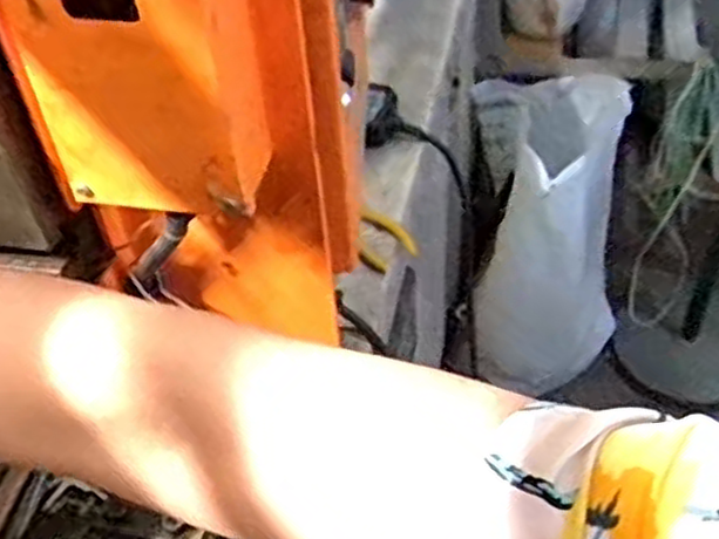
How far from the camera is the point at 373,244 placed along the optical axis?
36.58 inches

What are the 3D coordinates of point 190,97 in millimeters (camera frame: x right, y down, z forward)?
(-87, -88, 447)

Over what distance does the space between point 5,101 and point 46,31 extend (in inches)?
3.17

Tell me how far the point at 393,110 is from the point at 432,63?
0.430ft

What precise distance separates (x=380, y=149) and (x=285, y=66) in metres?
0.535

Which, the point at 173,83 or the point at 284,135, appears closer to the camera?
the point at 173,83

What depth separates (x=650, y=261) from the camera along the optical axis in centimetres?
178.9

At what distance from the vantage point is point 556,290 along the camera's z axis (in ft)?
5.145

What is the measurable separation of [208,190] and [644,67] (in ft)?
4.372

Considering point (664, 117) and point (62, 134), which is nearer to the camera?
point (62, 134)

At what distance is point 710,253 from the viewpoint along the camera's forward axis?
5.732ft

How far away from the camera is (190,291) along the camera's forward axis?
64.0 centimetres

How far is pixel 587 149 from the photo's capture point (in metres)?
1.571

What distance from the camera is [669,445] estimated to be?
0.269 meters

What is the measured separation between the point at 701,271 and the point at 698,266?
1.8cm

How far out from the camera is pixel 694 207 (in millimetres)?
1646

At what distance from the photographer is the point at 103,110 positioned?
464 millimetres

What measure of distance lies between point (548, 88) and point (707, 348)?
60.5 cm

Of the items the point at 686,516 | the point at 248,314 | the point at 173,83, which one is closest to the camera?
the point at 686,516

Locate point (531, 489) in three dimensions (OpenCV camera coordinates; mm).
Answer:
(53, 68, 268)

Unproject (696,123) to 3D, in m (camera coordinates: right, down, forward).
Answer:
(0.628, -0.272, 1.610)

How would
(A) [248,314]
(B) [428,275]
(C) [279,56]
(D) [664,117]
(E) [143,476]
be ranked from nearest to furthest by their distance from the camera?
(E) [143,476], (C) [279,56], (A) [248,314], (B) [428,275], (D) [664,117]

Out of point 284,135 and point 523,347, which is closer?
point 284,135
